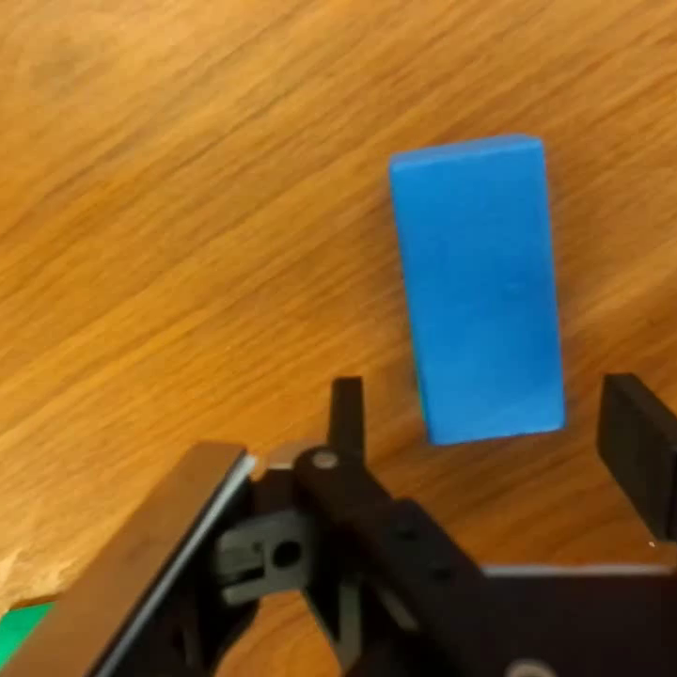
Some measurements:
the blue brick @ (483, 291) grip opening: 3.2 centimetres.
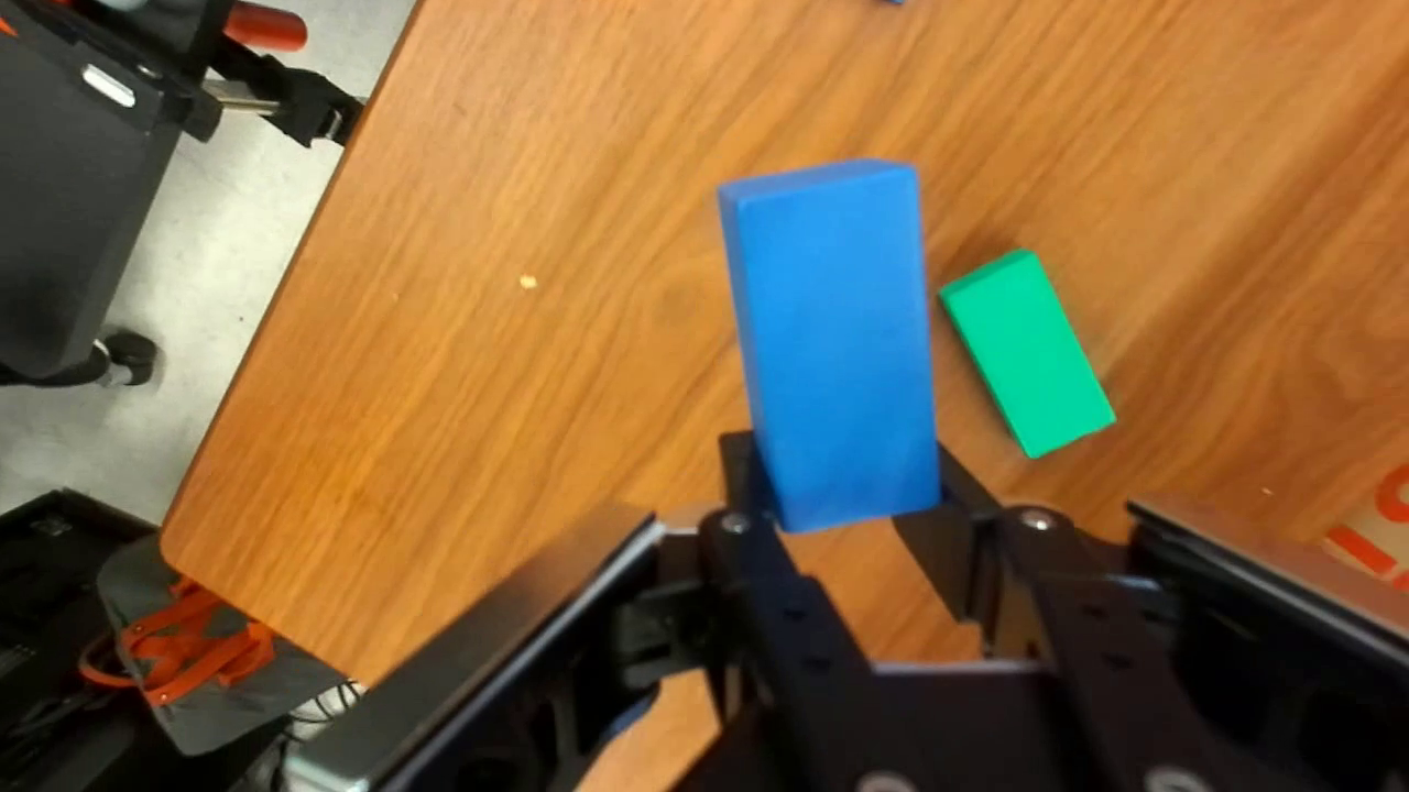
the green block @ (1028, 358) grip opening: 2.9 centimetres.
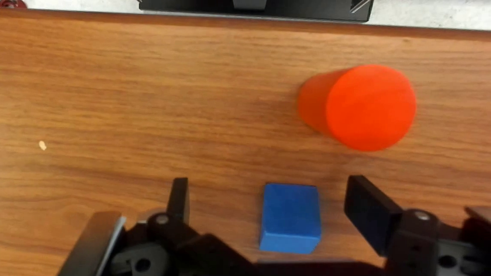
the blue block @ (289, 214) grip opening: 3.0 centimetres.
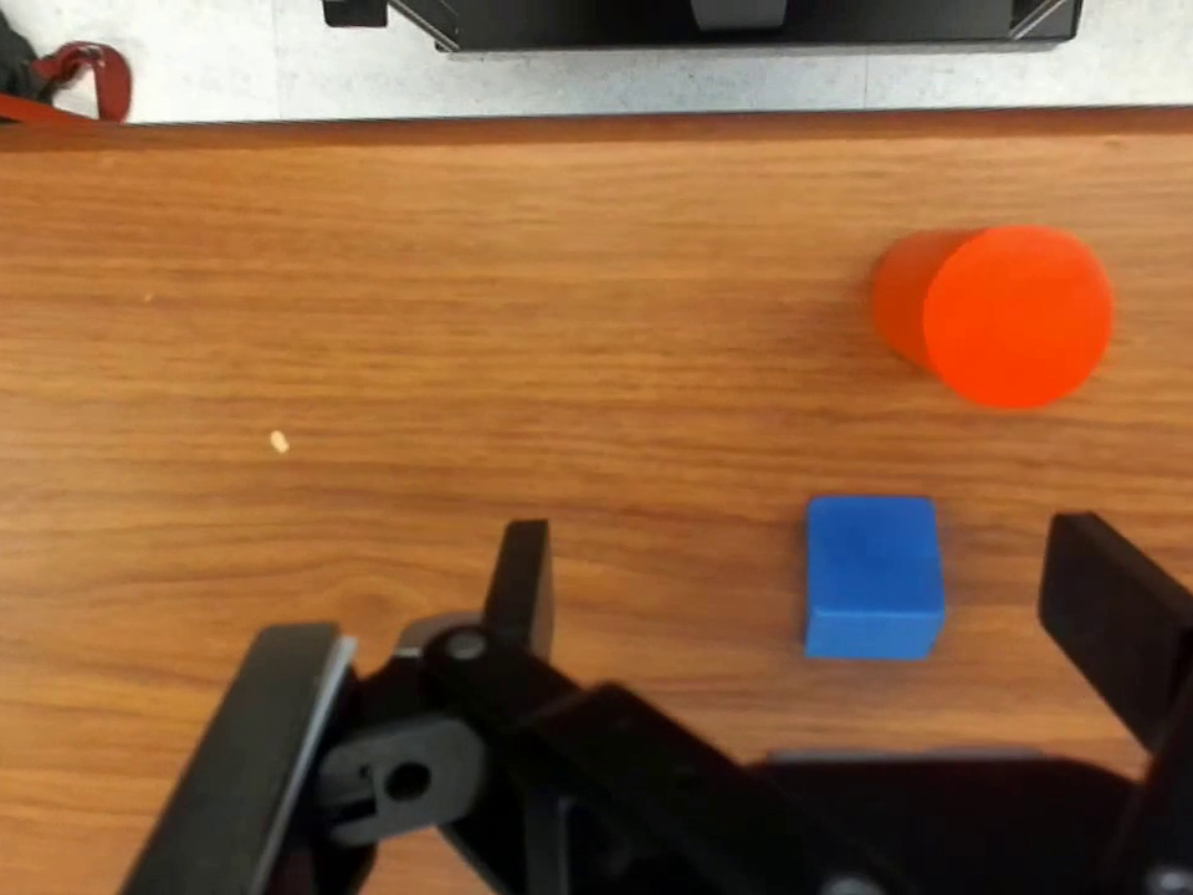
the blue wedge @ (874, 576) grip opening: 3.0 centimetres.
